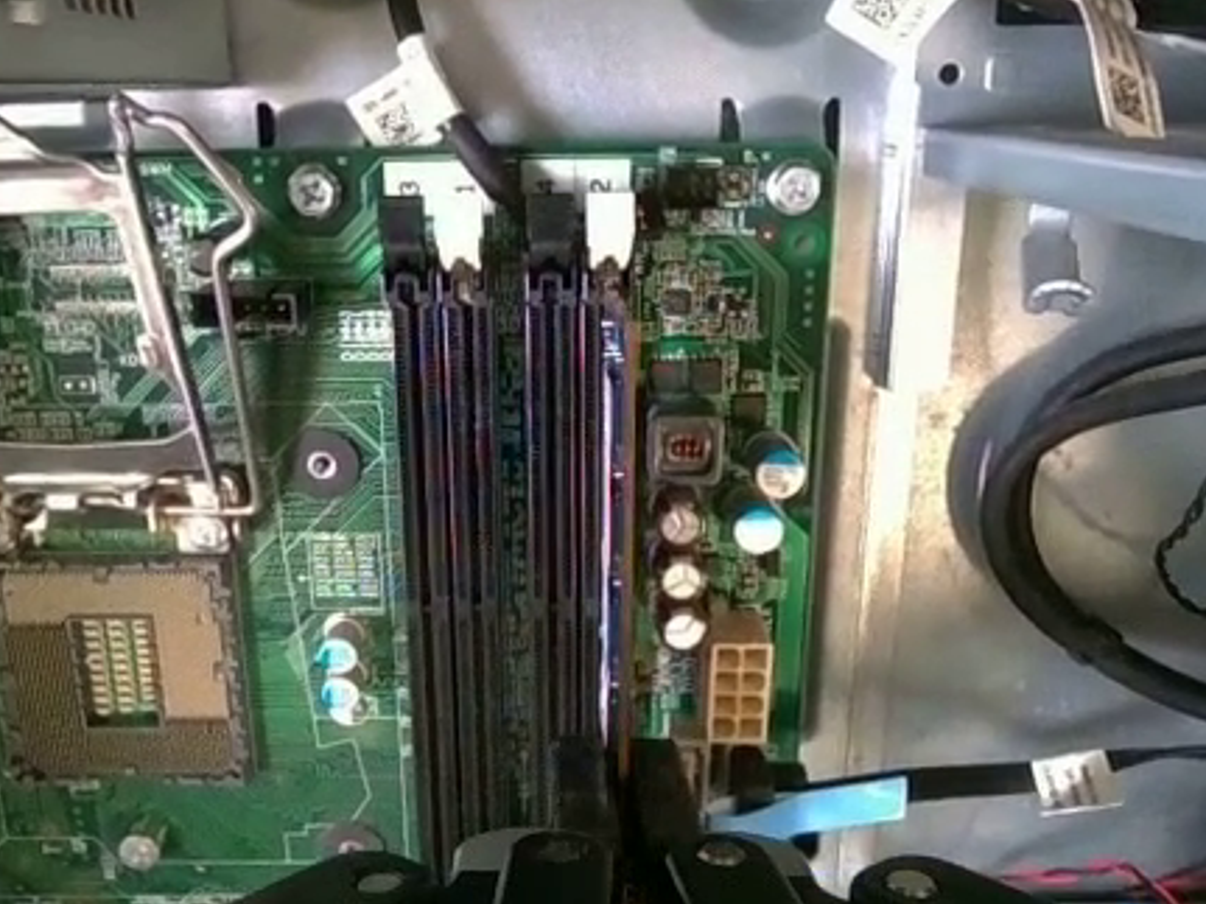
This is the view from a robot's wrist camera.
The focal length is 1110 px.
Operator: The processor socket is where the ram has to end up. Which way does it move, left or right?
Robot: left
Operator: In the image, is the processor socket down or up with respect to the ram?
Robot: down
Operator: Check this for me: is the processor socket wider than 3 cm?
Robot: yes
